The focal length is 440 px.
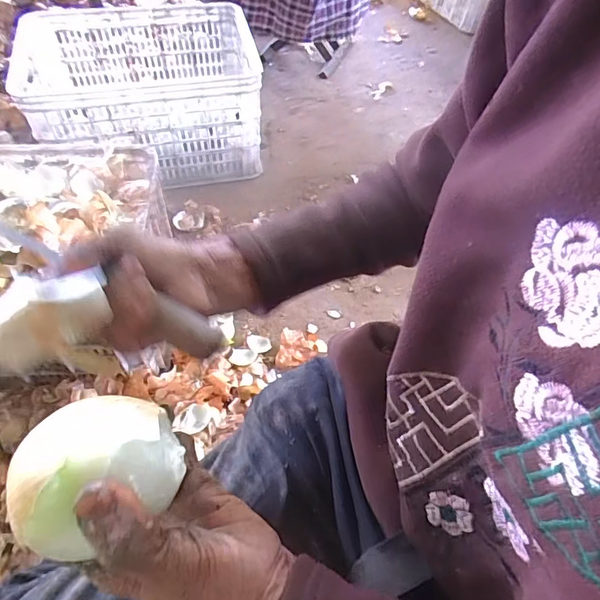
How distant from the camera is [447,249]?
0.21 meters

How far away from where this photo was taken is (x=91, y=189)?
2.348 ft

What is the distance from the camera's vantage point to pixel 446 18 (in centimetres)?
172.3

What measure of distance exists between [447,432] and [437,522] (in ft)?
0.18

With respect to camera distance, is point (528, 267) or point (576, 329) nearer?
point (576, 329)

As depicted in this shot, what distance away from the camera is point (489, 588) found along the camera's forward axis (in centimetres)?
23.2

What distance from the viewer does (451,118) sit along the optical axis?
0.27 metres

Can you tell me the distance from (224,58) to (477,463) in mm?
1324

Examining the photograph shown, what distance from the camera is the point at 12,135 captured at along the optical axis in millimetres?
1201

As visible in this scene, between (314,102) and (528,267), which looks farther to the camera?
(314,102)

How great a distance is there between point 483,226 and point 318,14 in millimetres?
1341

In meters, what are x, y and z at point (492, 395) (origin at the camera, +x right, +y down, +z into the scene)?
(0.081, 0.040, 0.190)

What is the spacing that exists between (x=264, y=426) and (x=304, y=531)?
85 mm

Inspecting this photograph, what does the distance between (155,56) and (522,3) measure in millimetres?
1274

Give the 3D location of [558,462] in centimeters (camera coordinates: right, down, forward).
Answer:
(9.0, 5.7, 15.8)

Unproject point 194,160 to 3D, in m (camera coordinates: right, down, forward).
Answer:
(-0.260, -0.344, 1.081)

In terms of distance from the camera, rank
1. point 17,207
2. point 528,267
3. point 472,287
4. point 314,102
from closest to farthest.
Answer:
point 528,267, point 472,287, point 17,207, point 314,102

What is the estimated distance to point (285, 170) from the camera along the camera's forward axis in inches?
46.42

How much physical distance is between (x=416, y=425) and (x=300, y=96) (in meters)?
1.36

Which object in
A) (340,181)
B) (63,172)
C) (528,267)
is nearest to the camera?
(528,267)

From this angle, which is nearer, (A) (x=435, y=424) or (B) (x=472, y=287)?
(B) (x=472, y=287)

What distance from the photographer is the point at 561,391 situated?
0.15m

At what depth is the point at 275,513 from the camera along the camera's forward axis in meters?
0.33
